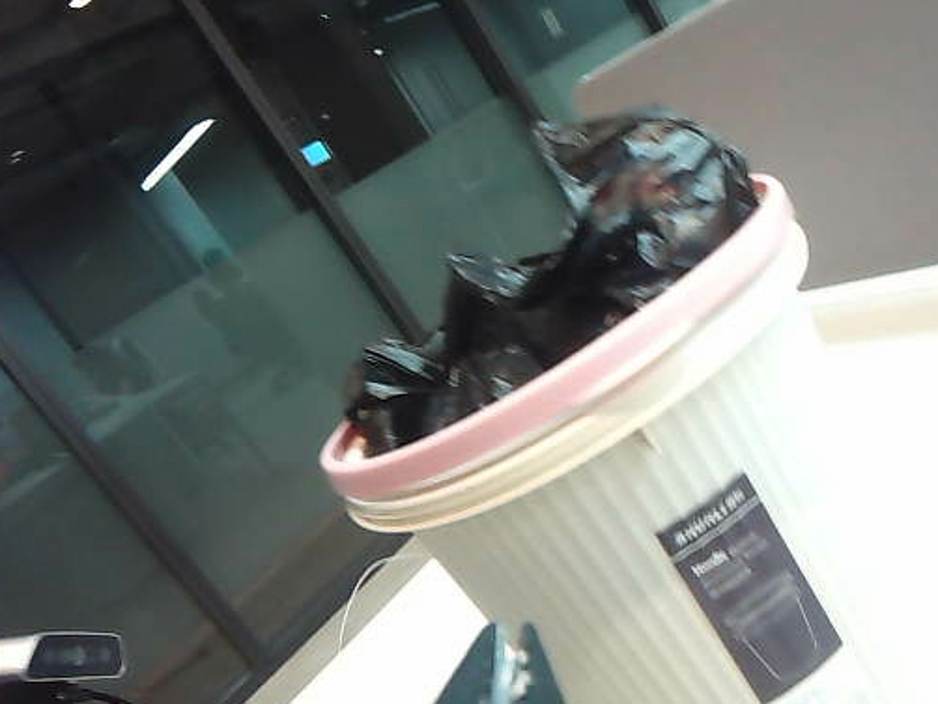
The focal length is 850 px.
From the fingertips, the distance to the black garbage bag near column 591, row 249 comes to 25.4cm.
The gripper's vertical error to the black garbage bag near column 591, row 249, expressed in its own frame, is 8.2cm down.
